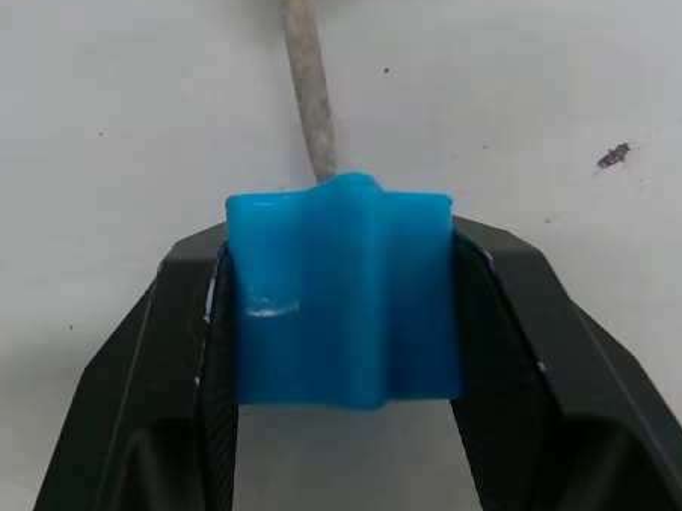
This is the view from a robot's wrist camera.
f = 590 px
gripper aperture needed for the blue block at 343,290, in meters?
Just about 0.029 meters.
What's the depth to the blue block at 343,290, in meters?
About 0.077 meters.
